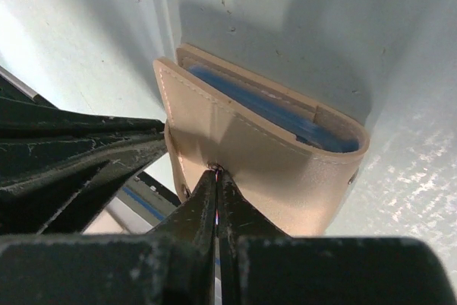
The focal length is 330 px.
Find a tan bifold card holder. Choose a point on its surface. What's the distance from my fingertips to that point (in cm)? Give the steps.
Where the fingertips would meet: at (217, 176), depth ≈ 14.9 cm
Tan bifold card holder: at (293, 176), depth ≈ 10.7 cm
Ahead = object depth - fingertip depth = 10.7 - 14.9 = -4.2 cm
Right of the fingertips ≈ 2.5 cm
Down from the fingertips ≈ -0.5 cm
Distance = sqrt(ahead^2 + right^2 + down^2) = sqrt((-4.2)^2 + 2.5^2 + (-0.5)^2) = 4.9 cm
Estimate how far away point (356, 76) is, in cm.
8.7
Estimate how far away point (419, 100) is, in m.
0.08
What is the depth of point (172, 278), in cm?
3.3
